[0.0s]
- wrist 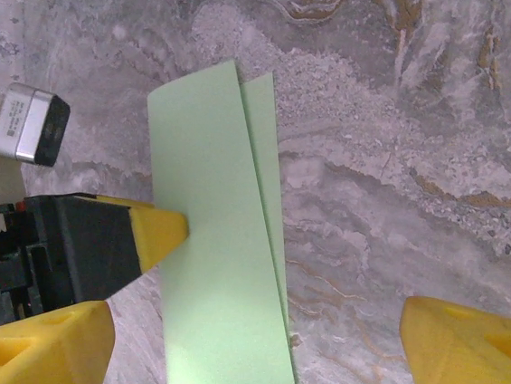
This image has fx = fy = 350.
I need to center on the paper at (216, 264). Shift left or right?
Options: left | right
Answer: left
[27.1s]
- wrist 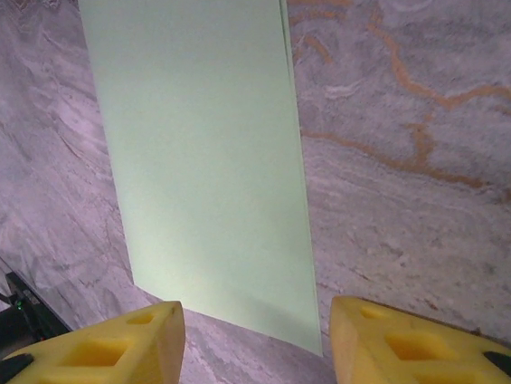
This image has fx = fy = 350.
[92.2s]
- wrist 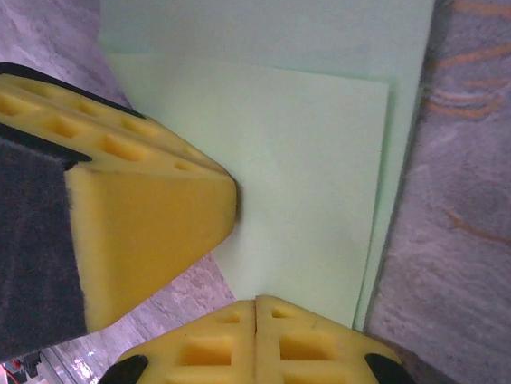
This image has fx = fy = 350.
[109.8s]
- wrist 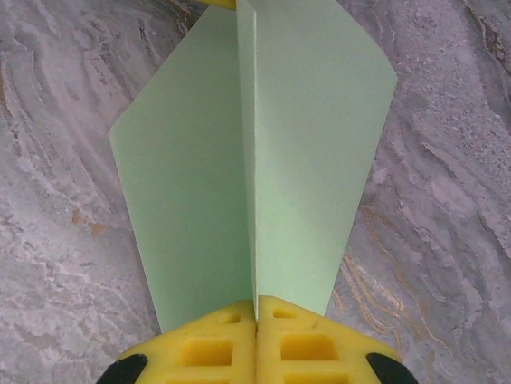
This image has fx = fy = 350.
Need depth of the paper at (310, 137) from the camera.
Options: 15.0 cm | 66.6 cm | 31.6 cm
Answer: 15.0 cm
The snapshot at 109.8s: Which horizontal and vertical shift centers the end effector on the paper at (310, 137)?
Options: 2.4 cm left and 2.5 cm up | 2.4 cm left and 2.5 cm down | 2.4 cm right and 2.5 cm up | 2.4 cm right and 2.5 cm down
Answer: 2.4 cm right and 2.5 cm up
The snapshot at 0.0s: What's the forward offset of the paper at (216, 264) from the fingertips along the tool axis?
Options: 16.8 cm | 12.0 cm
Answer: 12.0 cm
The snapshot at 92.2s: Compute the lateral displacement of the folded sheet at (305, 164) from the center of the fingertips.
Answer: 1.0 cm right
